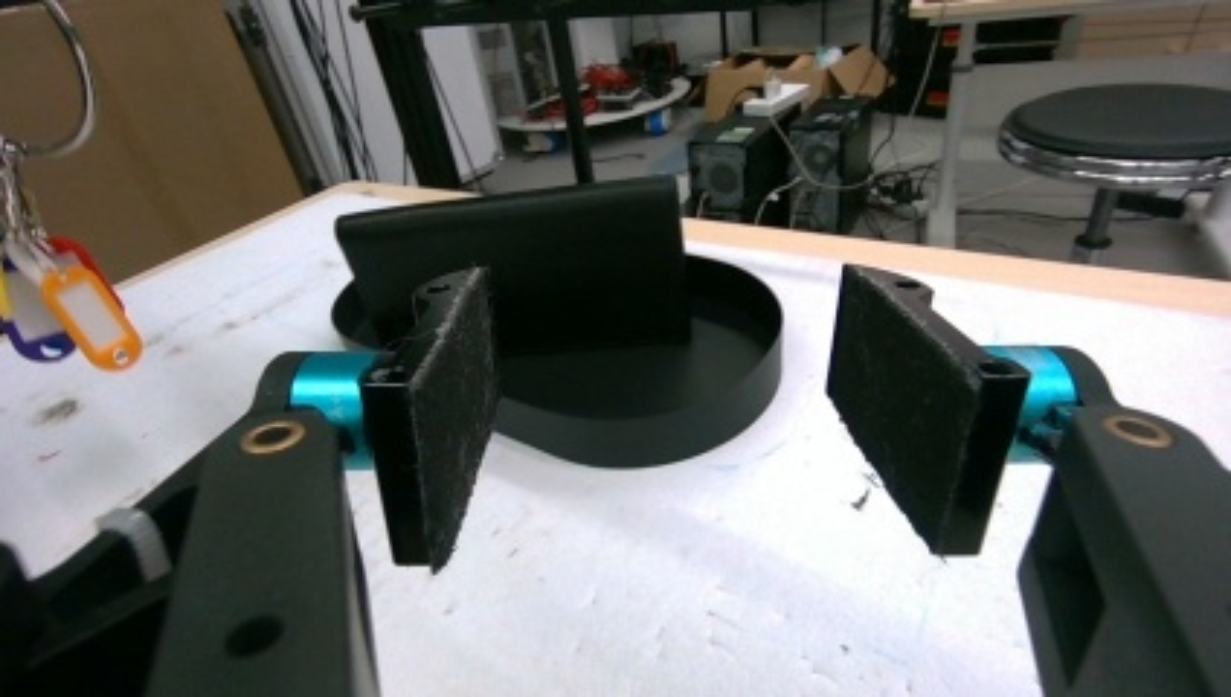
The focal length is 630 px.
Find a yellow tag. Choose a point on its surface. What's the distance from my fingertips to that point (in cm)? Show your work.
Where the fingertips would meet: at (665, 384), depth ~ 11.2 cm
Yellow tag: at (82, 306), depth ~ 25.1 cm
Forward = object depth - fingertip depth = 25.1 - 11.2 = 13.9 cm
Right of the fingertips ~ -22.3 cm
Down from the fingertips ~ -2.3 cm
Distance = sqrt(forward**2 + right**2 + down**2) = sqrt(13.9**2 + (-22.3)**2 + (-2.3)**2) = 26.4 cm
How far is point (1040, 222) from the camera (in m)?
1.70
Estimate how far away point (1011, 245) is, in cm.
162.0
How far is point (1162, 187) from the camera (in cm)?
78.5
